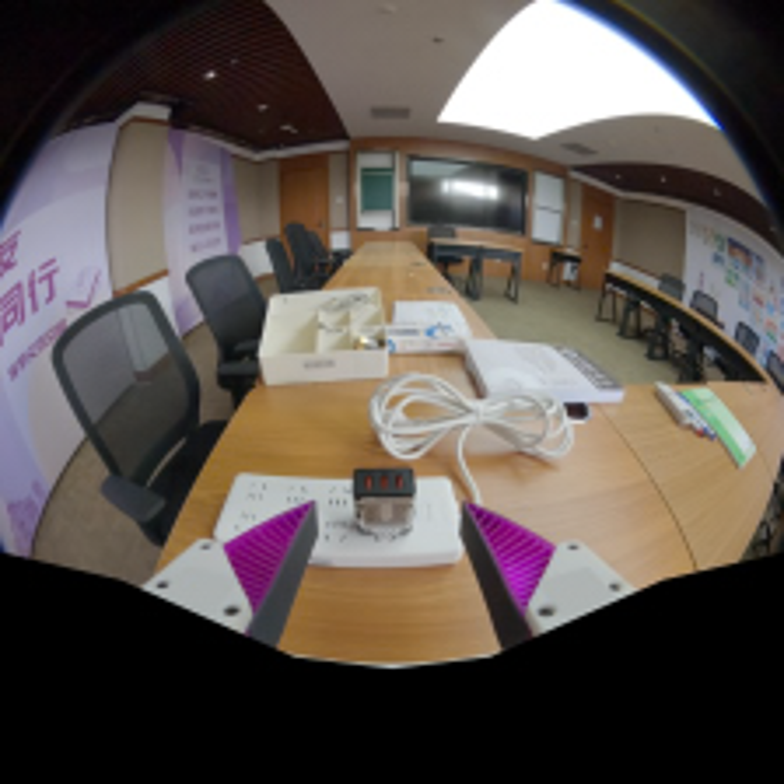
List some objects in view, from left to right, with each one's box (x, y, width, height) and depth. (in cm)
purple banner: [164, 130, 78, 202]; 255.7 cm
black mesh office chair: [186, 256, 80, 150]; 113.3 cm
white power strip: [214, 472, 252, 95]; 25.6 cm
white storage box: [259, 287, 129, 98]; 49.7 cm
black mesh office chair: [266, 238, 56, 56]; 160.4 cm
black mesh office chair: [284, 220, 48, 67]; 221.8 cm
black mesh office chair: [308, 231, 42, 42]; 213.7 cm
large black display screen: [410, 158, 118, 76]; 446.2 cm
black desk: [427, 238, 95, 63]; 347.1 cm
black mesh office chair: [427, 224, 35, 60]; 397.1 cm
white book: [466, 340, 157, 62]; 50.1 cm
white power strip: [525, 542, 109, 92]; 6.9 cm
black desk: [546, 248, 35, 42]; 477.7 cm

